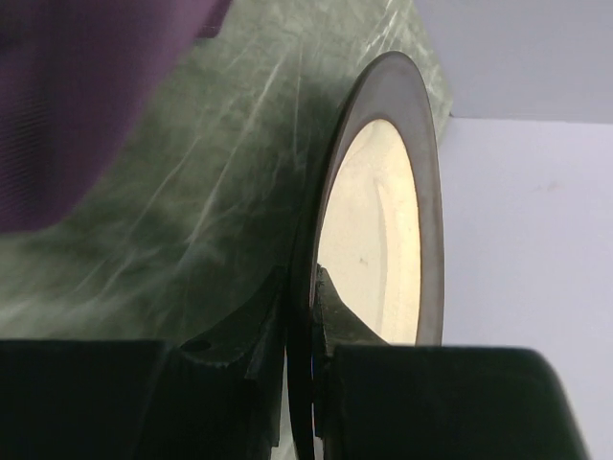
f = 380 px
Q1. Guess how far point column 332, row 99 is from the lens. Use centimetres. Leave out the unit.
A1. 20.0

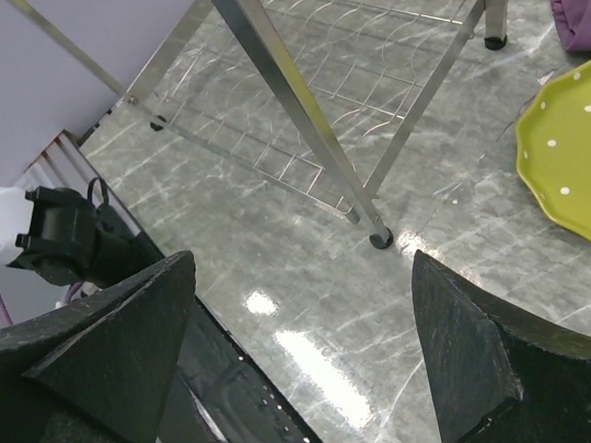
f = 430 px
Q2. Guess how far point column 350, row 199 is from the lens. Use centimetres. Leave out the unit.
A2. 34.7

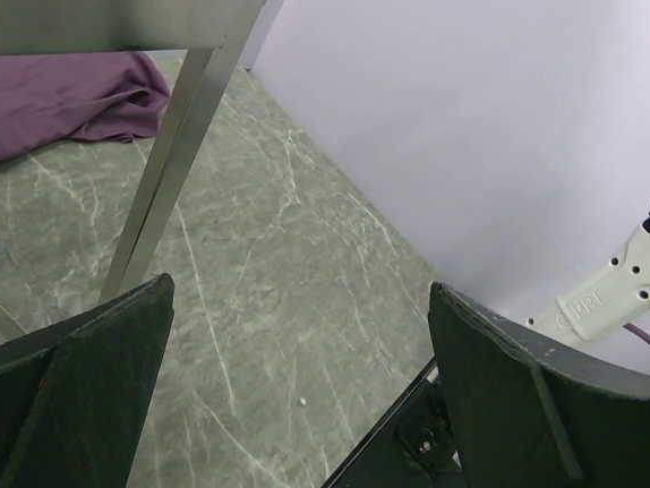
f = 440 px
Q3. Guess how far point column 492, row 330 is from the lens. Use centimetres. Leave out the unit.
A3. 10.0

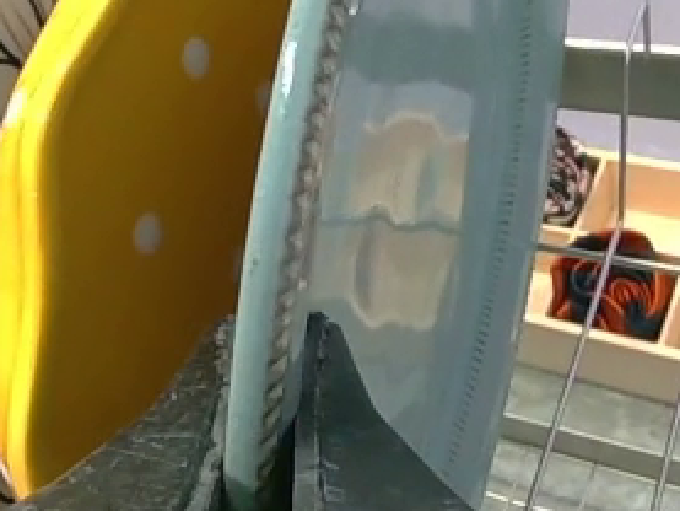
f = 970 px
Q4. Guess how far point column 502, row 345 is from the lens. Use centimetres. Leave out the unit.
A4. 23.2

